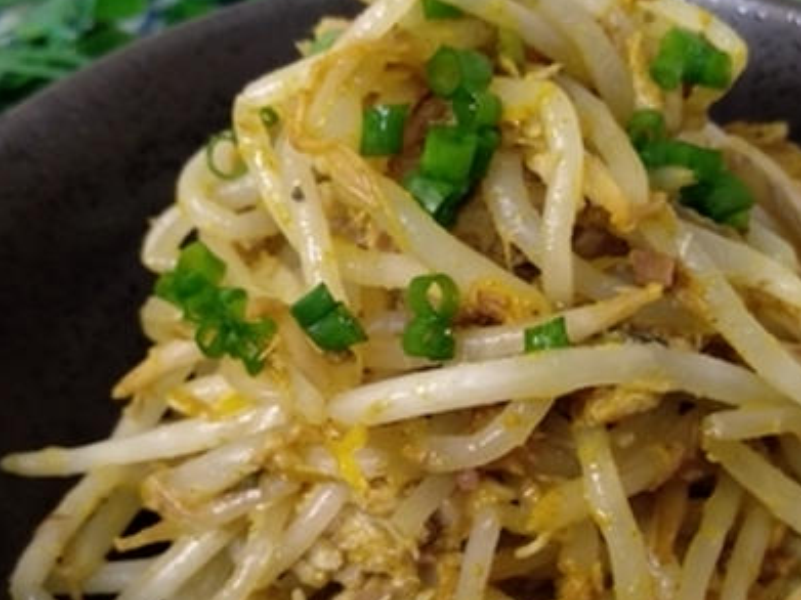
From where the picture was taken, the stir-fried dish at column 513, row 400 is about 29.3 cm away.
From where the picture was taken, the chopped green onion at column 699, row 162 is about 30.8 cm away.
The point at column 113, row 269 is farther from the camera than the point at column 605, row 476 by 5.6 cm.
The depth at the green onion slice at column 689, row 62 is 30.9 cm.
From the viewpoint of this photo, the point at column 425, row 355 is 29.1 cm away.
